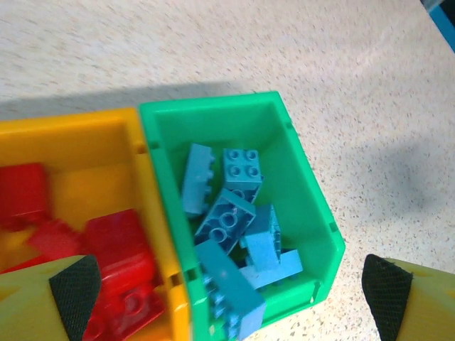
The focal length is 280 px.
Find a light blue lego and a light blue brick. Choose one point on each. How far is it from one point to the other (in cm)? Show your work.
Light blue lego: at (196, 188), depth ~ 23.7 cm
Light blue brick: at (231, 214), depth ~ 21.7 cm
Offset in the image plane ~ 3.5 cm
Depth offset = 23.7 - 21.7 = 2.0 cm
Total distance = sqrt(offset in the image plane**2 + depth offset**2) = sqrt(3.5**2 + 2.0**2) = 4.0 cm
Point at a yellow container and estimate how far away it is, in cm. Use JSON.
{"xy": [95, 159], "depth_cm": 23.6}
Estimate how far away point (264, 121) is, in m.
0.250
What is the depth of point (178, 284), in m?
0.167
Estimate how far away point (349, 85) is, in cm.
39.0
